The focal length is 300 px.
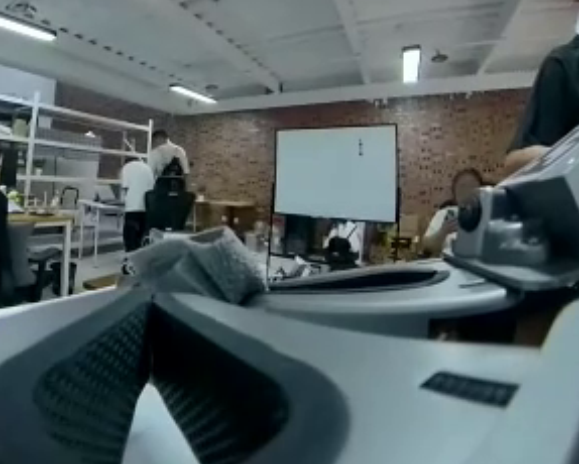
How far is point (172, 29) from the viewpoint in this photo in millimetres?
3627

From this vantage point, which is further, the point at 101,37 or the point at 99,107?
the point at 99,107

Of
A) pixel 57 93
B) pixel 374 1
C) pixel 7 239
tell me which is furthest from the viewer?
pixel 57 93

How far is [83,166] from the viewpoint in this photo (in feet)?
16.057

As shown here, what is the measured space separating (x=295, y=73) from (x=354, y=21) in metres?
2.514

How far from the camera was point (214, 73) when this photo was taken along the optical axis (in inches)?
222.40

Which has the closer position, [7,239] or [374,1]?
[7,239]

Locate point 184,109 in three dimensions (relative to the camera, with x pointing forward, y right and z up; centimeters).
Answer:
(639.8, -230.2, 279.3)

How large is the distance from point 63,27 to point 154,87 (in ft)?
8.364

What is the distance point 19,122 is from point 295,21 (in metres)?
4.274

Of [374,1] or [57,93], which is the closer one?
[374,1]

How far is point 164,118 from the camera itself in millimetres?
6672

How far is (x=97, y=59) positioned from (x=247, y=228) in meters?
5.109

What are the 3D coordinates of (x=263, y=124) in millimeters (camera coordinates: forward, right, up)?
(6898, -505, 2455)

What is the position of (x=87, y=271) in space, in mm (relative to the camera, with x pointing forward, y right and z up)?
(3713, -2686, -715)

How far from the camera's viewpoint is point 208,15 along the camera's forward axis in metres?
3.397

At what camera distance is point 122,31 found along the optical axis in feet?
11.484

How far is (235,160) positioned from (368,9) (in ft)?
15.101

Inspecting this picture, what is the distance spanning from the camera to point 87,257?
4.211 meters

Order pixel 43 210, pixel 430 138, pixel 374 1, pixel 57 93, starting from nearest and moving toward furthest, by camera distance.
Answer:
pixel 43 210
pixel 374 1
pixel 57 93
pixel 430 138

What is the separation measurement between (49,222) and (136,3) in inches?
119.55

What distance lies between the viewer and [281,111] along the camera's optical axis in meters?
6.776

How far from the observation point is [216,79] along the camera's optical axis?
5.819 metres
